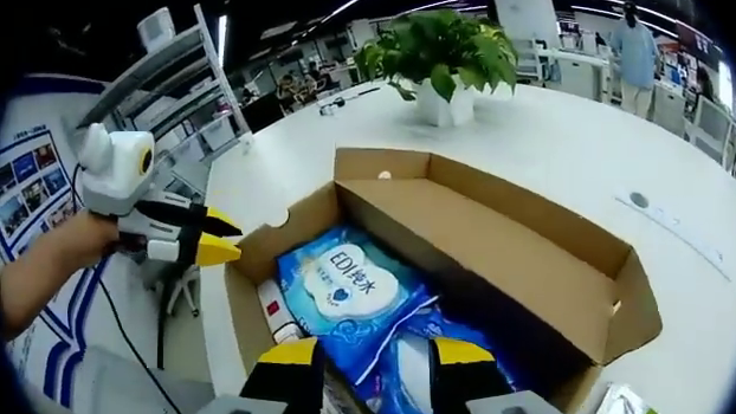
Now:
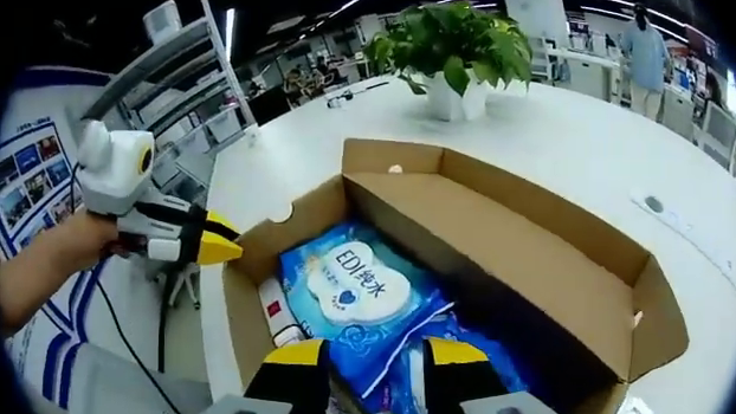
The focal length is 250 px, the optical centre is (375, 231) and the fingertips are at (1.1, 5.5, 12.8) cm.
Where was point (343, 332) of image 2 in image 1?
[338, 326]
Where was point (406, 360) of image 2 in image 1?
[394, 349]
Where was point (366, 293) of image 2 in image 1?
[357, 291]
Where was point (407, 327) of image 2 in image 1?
[395, 319]
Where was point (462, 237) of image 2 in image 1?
[448, 238]
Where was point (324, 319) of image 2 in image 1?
[320, 316]
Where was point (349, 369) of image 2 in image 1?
[343, 360]
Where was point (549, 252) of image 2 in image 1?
[530, 249]
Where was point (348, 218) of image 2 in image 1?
[341, 222]
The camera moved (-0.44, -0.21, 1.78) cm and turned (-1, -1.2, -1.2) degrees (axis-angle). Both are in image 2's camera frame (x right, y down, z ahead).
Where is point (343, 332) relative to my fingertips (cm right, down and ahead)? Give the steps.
In image 1: (338, 326)
Lens distortion: too large to triangulate
Depth by eye: about 17.3 cm
Right of the camera: about -2.3 cm
Down from the camera: about 7.5 cm
Offset = (right, down, depth) - fingertips = (-2.3, 7.5, 17.3) - (1.1, 5.5, 12.8) = (-3.4, 2.0, 4.5) cm
Is that point where the fingertips would close? no
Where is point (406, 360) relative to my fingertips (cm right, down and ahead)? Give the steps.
In image 1: (394, 349)
Lens distortion: too large to triangulate
Depth by eye: about 14.1 cm
Right of the camera: about 2.0 cm
Down from the camera: about 8.1 cm
Offset = (right, down, depth) - fingertips = (2.0, 8.1, 14.1) - (1.1, 5.5, 12.8) = (0.9, 2.6, 1.3) cm
Is that point where the fingertips would close? no
